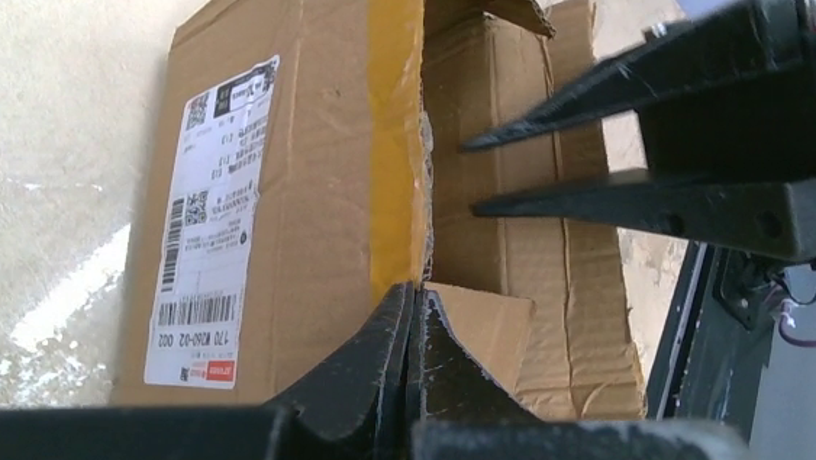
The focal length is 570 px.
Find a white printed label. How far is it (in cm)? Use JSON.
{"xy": [193, 351], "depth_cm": 20.4}
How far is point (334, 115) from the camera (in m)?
0.178
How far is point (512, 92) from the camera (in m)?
0.267
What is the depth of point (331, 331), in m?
0.155
